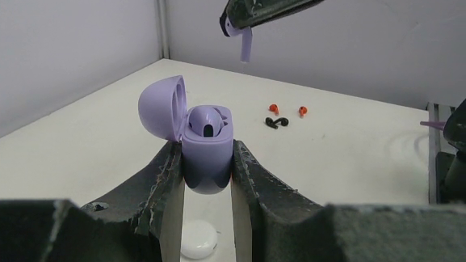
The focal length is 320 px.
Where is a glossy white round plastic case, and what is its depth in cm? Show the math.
Pixel: (199, 240)
Opposite edges: (199, 220), (199, 259)
Apparent size = 259 − 220 = 39 px
Real size ≈ 4.6 cm
Depth = focal length × real size / apparent size = 320 × 4.6 / 39 = 37.7 cm
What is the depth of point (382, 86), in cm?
73.0
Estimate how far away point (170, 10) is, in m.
0.94
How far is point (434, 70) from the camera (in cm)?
66.5
